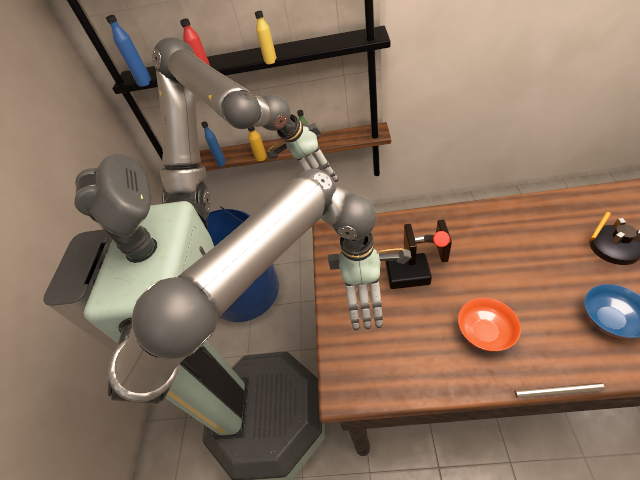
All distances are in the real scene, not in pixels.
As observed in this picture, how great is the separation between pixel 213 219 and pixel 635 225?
1.907 meters

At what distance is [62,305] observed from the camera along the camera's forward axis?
2.615 feet

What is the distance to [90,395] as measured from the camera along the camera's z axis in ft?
5.276

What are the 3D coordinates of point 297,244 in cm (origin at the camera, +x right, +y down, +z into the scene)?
(-15.1, 3.0, 256.1)

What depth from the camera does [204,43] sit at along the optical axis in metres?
1.753

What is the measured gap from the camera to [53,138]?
1.585 m

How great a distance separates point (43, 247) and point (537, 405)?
5.798 feet

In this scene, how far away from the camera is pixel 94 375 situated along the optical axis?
1.646 meters

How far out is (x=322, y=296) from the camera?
1321 millimetres

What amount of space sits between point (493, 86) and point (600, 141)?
883 mm

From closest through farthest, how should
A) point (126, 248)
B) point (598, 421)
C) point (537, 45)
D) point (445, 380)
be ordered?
point (126, 248) < point (445, 380) < point (598, 421) < point (537, 45)

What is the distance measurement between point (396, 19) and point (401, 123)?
565 millimetres

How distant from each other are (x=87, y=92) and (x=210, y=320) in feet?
6.170

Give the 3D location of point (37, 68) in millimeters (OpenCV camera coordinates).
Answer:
(-1147, -696, 1547)

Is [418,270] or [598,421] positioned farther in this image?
[598,421]

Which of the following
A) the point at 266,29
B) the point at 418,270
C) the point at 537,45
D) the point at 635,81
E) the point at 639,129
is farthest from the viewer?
the point at 639,129

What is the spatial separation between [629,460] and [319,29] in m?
2.258

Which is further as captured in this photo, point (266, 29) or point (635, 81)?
point (635, 81)

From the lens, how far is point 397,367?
112.9 cm

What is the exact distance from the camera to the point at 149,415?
6.498ft

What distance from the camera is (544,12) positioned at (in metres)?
1.766

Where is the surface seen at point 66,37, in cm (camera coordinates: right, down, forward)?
(-115.8, -92.5, 174.2)

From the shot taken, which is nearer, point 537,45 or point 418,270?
point 418,270
